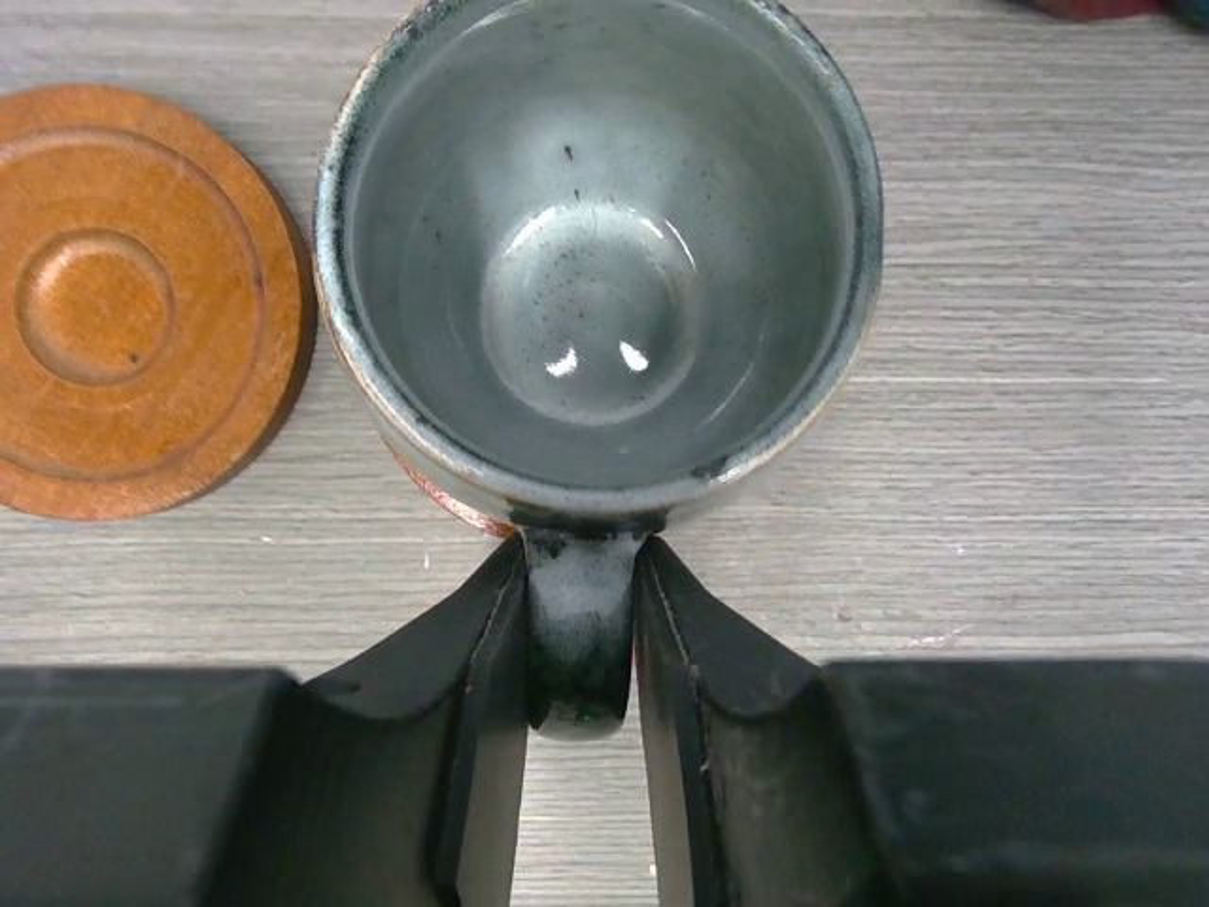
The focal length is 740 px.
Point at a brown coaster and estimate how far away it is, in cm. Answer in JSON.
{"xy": [157, 331], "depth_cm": 19.0}
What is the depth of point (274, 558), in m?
0.20
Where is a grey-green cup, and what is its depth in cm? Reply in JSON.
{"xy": [597, 212], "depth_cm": 13.2}
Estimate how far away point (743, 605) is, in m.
0.20
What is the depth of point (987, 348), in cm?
19.8
